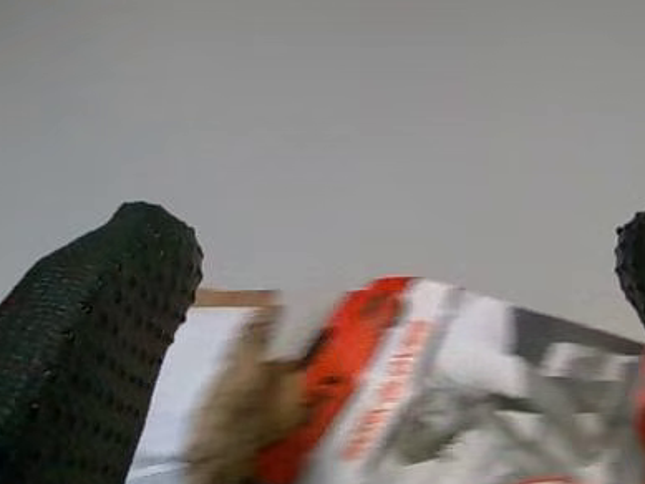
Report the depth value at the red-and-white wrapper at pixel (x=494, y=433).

15.5 centimetres

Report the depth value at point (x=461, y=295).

18.1 centimetres

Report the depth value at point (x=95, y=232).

8.6 centimetres

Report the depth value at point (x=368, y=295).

18.7 centimetres

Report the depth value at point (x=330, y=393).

16.5 centimetres

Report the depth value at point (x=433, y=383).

16.5 centimetres

